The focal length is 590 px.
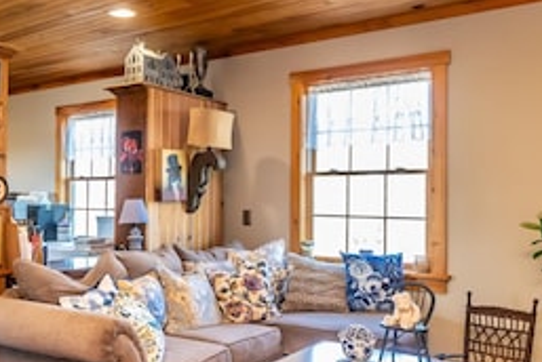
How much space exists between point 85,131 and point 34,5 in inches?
94.6

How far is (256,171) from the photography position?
4920 mm

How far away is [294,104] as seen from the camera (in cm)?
476

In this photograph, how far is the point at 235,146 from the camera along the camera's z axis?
501cm

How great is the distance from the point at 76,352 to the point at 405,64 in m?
3.05

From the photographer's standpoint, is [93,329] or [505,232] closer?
[93,329]

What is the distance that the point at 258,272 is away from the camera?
3995 mm

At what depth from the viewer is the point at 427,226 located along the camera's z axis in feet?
14.1

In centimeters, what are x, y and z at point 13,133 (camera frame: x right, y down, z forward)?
(-308, -57, 660)

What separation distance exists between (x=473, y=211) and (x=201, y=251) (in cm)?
195

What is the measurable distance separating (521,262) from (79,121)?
14.3 ft

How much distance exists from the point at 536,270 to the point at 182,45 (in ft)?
10.1

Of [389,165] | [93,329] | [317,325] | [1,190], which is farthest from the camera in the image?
[389,165]

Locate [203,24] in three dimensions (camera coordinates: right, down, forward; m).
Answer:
(-0.53, -1.16, 4.35)

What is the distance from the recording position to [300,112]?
474 cm

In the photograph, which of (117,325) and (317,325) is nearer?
(117,325)

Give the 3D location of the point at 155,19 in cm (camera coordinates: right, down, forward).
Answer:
(-86, -116, 419)

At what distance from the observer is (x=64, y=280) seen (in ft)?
9.40

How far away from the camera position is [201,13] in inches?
161

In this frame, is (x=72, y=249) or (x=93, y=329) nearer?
(x=93, y=329)

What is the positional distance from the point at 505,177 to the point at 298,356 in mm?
1965

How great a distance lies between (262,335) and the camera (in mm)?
3497

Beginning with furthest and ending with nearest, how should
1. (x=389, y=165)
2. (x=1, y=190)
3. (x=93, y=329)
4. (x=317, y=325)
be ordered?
(x=389, y=165) → (x=317, y=325) → (x=1, y=190) → (x=93, y=329)
